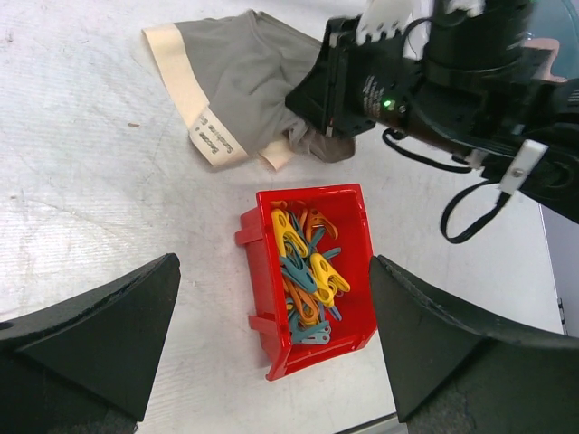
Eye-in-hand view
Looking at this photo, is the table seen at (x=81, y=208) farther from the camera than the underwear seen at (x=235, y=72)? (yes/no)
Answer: No.
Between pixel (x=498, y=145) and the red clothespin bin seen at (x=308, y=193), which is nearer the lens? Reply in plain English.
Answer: Weighing the red clothespin bin seen at (x=308, y=193) against pixel (x=498, y=145) for camera distance, the nearer is pixel (x=498, y=145).
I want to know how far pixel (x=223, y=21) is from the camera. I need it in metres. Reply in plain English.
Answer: Pixel (x=223, y=21) has a depth from the camera of 0.424 metres.
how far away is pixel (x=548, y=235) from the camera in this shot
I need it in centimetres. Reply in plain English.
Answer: In this image, the depth of pixel (x=548, y=235) is roughly 71.1 centimetres.
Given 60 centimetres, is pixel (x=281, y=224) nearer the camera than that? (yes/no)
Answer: Yes.
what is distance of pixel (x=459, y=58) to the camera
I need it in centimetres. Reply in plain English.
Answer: Relative to the camera, pixel (x=459, y=58) sits at a depth of 21.7 centimetres.
